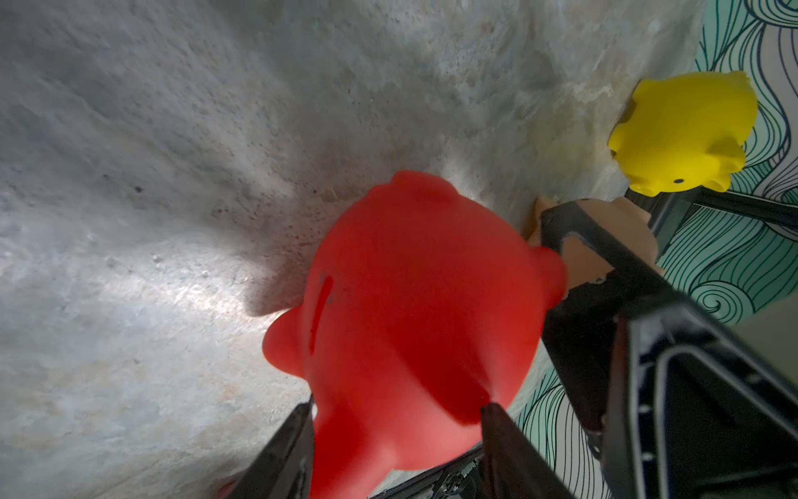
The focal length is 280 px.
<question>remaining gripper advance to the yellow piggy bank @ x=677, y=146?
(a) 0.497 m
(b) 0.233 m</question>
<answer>b</answer>
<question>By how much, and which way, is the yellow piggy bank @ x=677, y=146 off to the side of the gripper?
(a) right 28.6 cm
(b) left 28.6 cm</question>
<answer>a</answer>
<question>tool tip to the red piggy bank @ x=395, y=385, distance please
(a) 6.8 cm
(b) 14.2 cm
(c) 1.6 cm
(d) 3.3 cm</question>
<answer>c</answer>
